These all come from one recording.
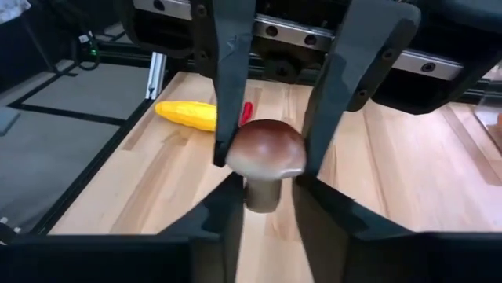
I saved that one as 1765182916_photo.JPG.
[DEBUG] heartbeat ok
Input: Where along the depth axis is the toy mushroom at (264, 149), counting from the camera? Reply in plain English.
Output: 84 millimeters from the camera.
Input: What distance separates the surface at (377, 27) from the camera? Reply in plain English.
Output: Roughly 98 millimeters.
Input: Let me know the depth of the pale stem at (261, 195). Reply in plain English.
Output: 96 millimeters or so.
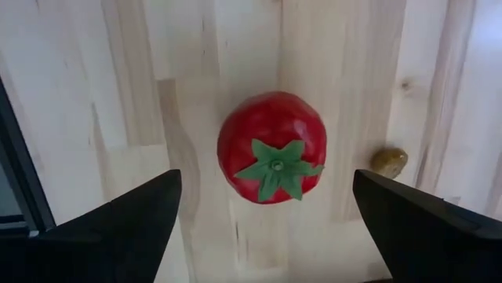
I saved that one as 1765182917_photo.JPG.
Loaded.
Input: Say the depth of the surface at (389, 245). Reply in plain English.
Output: 87 millimeters from the camera.
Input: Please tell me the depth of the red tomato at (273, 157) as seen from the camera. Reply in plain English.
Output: 137 millimeters, roughly.
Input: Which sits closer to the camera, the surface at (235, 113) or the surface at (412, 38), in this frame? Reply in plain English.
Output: The surface at (235, 113) is closer.
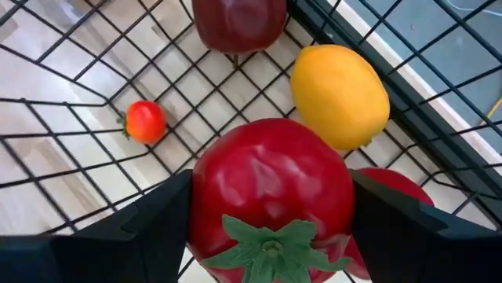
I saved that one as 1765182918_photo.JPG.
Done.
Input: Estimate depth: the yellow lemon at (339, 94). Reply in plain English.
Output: Maybe 157 millimeters.
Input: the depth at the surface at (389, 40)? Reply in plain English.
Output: Its depth is about 212 millimeters.
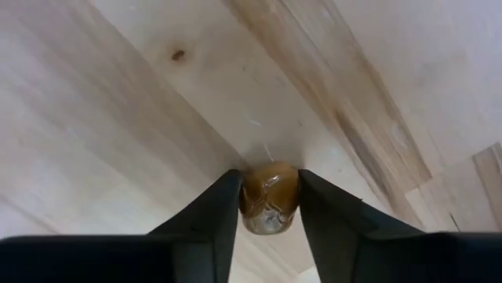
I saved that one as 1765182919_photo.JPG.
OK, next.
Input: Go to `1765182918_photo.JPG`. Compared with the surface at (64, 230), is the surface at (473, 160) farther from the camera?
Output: No
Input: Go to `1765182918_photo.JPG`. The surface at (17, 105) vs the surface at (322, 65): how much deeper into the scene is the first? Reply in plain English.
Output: 60 millimeters behind.
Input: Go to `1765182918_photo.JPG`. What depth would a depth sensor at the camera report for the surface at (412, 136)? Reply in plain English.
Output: Looks like 199 millimeters.
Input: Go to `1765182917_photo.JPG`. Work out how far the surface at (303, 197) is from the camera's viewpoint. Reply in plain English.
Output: It's roughly 223 millimeters from the lens.
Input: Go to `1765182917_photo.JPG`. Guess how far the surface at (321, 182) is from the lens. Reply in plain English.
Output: The surface at (321, 182) sits about 219 millimeters away.
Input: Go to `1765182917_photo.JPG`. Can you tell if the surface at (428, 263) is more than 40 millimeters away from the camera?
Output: Yes
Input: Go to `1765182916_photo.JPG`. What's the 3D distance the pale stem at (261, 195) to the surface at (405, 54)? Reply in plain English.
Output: They're about 97 millimeters apart.
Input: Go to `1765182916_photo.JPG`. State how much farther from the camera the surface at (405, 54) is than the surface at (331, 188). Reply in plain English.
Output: Roughly 35 millimeters farther from the camera.
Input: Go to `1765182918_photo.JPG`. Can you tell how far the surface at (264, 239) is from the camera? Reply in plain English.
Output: About 78 millimeters from the camera.
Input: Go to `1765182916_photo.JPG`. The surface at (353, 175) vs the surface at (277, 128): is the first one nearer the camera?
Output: No
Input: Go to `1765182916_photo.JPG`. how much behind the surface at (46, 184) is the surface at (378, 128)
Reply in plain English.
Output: I'd say 93 millimeters.
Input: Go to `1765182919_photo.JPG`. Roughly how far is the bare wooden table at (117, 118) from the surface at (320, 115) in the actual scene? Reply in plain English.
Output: About 76 millimeters apart.
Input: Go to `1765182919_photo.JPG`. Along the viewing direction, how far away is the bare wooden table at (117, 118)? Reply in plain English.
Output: That's 95 millimeters.
